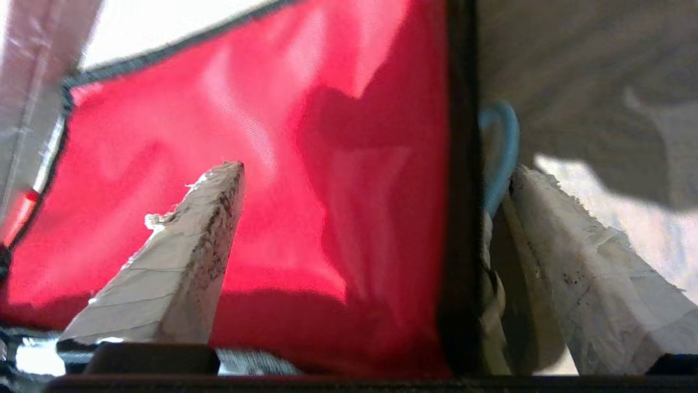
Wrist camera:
At what distance from the camera does the point at (x=625, y=166) appear?
Answer: 174 millimetres.
At what distance from the camera does the point at (x=494, y=80) appear?
Answer: 181 millimetres.
At what distance from the camera does the point at (x=487, y=69) appear?
Answer: 180 millimetres.
At what distance from the camera does the point at (x=537, y=67) appear?
Answer: 174 millimetres.
